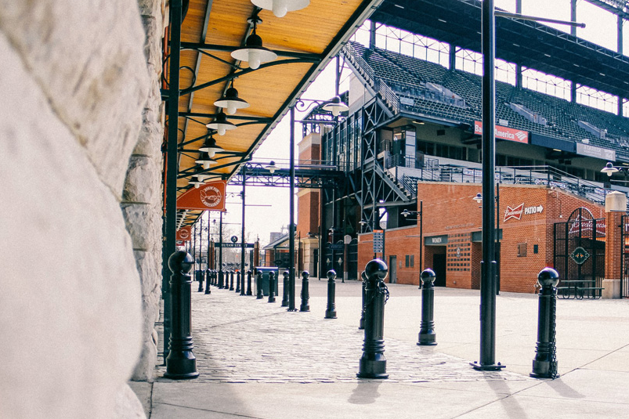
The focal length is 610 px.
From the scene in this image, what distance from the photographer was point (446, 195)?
37018 millimetres

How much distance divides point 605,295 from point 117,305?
27.6 m

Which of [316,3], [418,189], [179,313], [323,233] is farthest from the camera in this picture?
[323,233]

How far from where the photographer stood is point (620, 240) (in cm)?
2606

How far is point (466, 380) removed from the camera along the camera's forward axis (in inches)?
245

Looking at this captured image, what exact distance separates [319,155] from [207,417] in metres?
59.6

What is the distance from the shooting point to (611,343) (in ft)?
30.9

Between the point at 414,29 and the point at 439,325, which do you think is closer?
the point at 439,325

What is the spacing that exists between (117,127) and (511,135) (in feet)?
152

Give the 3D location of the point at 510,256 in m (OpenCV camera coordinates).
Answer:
(10.18, 2.44, 31.86)

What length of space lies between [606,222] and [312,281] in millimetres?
23904

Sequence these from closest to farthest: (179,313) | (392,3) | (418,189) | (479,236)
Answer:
(179,313), (479,236), (418,189), (392,3)

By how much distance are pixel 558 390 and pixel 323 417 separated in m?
2.58

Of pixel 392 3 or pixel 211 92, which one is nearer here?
pixel 211 92

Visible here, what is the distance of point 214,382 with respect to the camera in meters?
5.73

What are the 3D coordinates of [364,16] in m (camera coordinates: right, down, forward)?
(0.60, -2.32, 7.35)

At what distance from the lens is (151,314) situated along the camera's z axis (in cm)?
532

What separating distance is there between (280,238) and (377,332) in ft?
230

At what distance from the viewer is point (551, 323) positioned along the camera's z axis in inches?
257

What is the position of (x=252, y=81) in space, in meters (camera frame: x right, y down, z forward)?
(-1.11, -2.29, 10.97)

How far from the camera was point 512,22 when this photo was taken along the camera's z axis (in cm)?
5041

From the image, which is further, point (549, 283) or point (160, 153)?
point (160, 153)

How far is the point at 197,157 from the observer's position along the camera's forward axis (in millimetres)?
19406
